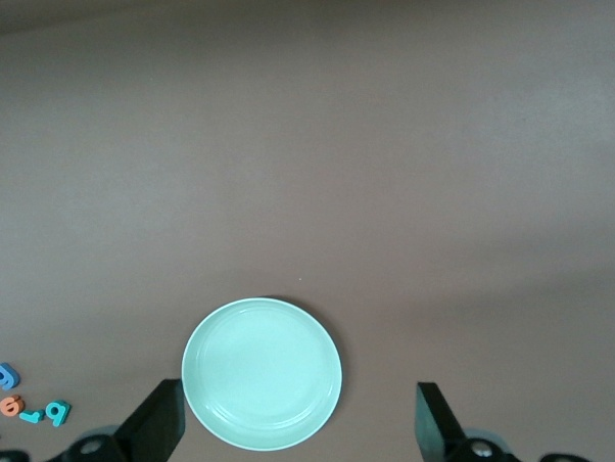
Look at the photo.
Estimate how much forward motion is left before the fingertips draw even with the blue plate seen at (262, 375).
about 13.1 in

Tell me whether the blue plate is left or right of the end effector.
left

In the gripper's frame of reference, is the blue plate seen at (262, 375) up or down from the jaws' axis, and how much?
5.7 in down

